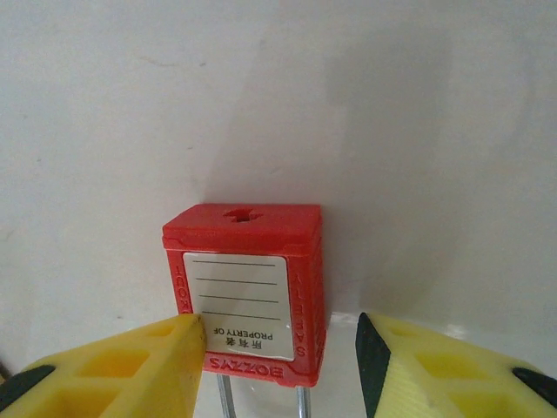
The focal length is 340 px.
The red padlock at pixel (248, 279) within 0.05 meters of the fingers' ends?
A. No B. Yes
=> B. Yes
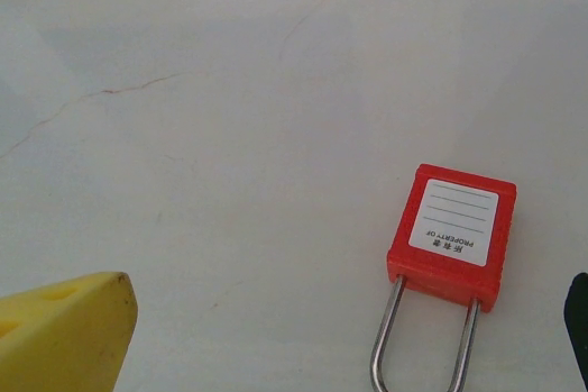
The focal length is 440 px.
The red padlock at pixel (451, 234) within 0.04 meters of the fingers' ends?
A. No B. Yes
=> A. No
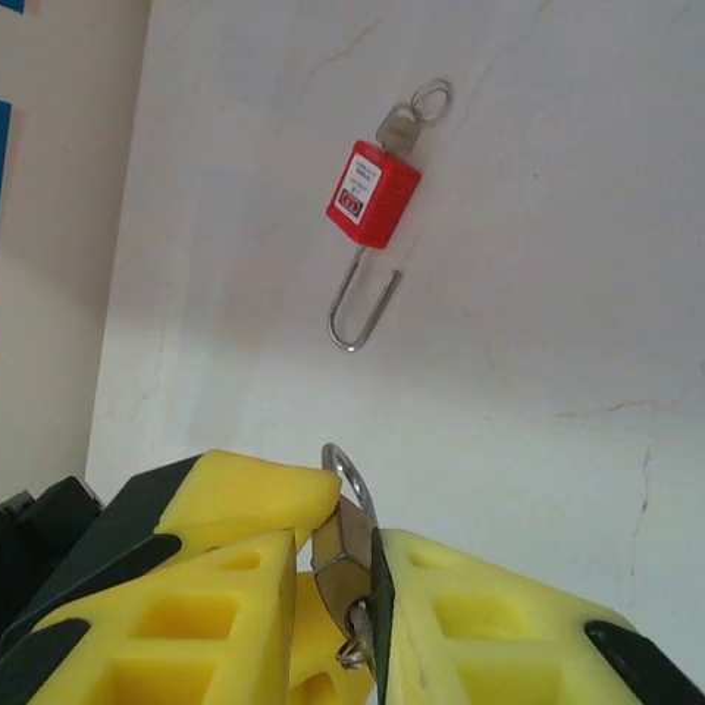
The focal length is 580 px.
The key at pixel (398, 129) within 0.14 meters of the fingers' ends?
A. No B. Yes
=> A. No
